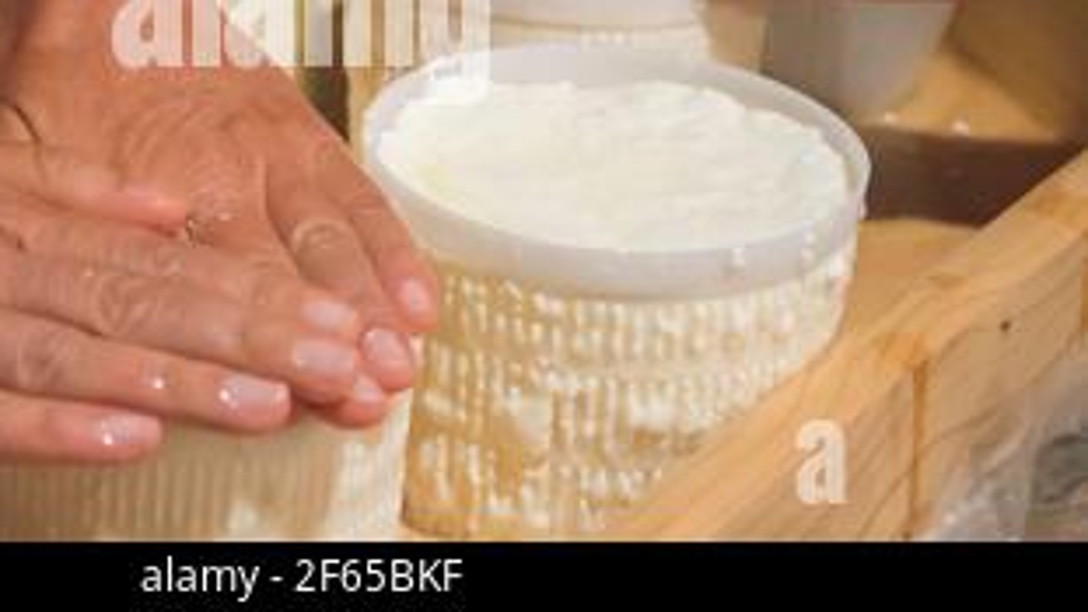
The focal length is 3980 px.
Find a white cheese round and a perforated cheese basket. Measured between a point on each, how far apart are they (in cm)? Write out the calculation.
White cheese round: at (613, 162), depth ≈ 106.1 cm
Perforated cheese basket: at (599, 326), depth ≈ 100.4 cm
Gap in the image plane ≈ 4.1 cm
Depth gap = 106.1 - 100.4 = 5.7 cm
Total distance = √(gap in the image plane² + depth gap²) = √(4.1² + 5.7²) = 7.0 cm
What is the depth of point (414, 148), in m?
1.07
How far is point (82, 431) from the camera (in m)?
0.92
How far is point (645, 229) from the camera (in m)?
1.02
